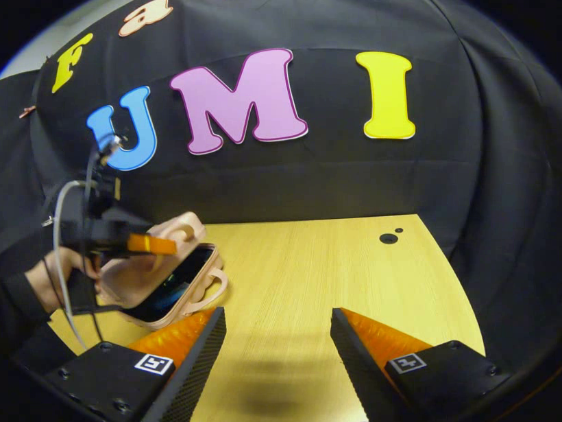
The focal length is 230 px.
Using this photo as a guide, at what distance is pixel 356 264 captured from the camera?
1.709 ft

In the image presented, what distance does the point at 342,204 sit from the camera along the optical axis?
0.695 meters

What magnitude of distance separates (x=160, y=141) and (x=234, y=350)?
68.1 cm

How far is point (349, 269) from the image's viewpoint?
0.510m

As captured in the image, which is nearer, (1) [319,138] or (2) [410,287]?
(2) [410,287]

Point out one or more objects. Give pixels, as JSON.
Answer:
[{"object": "pale pink hard-shell suitcase", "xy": [154, 277]}]

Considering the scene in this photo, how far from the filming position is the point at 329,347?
1.031 ft

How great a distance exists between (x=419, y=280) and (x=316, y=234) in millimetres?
355

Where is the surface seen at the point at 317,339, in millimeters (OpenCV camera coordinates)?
(71, 268, 337)

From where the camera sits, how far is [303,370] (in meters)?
0.275

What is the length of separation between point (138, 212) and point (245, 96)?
2.312 feet

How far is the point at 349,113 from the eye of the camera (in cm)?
50.8

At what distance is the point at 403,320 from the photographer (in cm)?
32.9

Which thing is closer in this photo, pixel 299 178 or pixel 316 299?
pixel 316 299

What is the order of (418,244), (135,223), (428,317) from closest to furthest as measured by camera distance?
(428,317), (418,244), (135,223)

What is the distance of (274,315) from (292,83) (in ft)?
2.057

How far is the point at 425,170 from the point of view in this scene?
0.573 metres

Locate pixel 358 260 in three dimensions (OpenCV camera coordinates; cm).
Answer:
(20.4, 14.4, 53.2)
